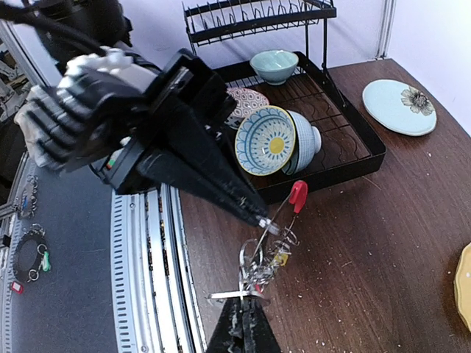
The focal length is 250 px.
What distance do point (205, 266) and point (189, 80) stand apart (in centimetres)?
31.6

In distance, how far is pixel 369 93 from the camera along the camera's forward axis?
52.7cm

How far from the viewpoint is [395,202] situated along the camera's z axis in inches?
15.24

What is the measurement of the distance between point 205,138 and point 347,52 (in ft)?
2.43

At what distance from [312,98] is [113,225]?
52.0cm

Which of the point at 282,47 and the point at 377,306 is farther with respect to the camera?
the point at 282,47

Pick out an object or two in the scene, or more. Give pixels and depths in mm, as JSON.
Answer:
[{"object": "black dish rack", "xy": [346, 147], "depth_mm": 453}]

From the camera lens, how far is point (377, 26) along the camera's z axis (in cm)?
60.9

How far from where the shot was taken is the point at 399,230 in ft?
1.17

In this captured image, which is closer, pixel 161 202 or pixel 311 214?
pixel 311 214

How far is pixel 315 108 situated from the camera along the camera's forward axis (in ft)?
1.75

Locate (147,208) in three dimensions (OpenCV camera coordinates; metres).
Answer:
(-0.180, 0.067, 0.468)

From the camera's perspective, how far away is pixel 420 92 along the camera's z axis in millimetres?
501

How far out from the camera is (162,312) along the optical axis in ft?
1.14

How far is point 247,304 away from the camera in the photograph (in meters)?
0.09

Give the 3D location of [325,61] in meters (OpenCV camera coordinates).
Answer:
(0.190, -0.247, 0.486)

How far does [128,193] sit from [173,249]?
11.10 inches

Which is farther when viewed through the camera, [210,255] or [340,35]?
[340,35]
